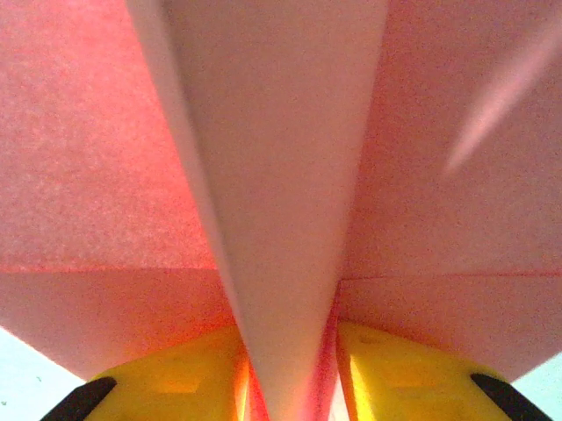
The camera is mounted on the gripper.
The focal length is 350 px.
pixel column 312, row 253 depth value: 8.5 centimeters
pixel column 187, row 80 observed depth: 6.5 centimeters
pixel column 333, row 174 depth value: 7.8 centimeters
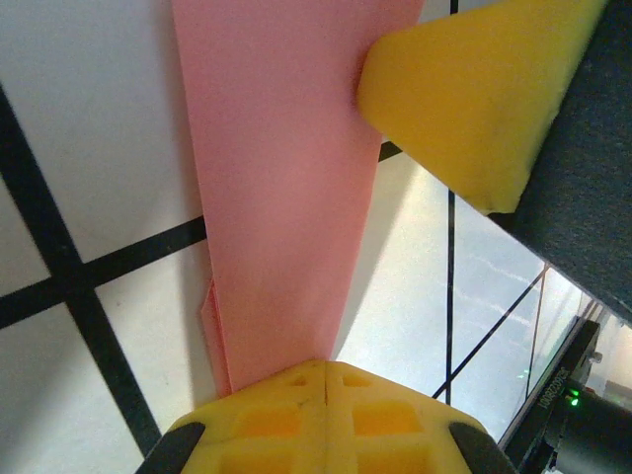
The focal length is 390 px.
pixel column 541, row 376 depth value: 27.4 centimeters
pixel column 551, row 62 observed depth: 5.2 centimeters
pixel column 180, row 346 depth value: 6.7 centimeters
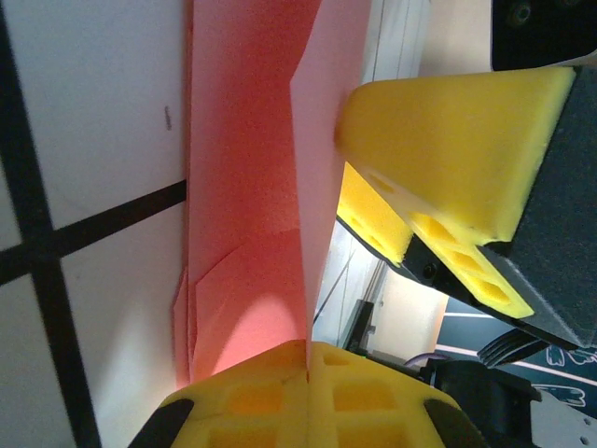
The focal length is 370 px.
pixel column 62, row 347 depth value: 5.1 centimeters
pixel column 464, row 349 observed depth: 64.5 centimeters
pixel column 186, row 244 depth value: 7.3 centimeters
